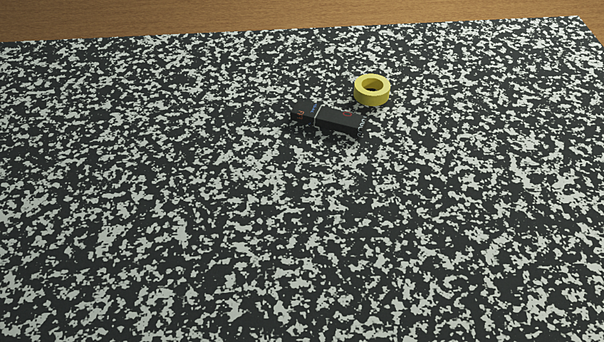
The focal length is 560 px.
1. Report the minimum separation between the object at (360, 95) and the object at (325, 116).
3.9 centimetres
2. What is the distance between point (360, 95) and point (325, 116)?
7.0 centimetres
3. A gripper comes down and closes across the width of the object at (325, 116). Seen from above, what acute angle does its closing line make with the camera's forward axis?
20 deg
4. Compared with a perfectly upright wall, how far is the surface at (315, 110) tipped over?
90 deg
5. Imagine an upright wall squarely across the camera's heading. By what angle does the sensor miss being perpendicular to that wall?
44 deg
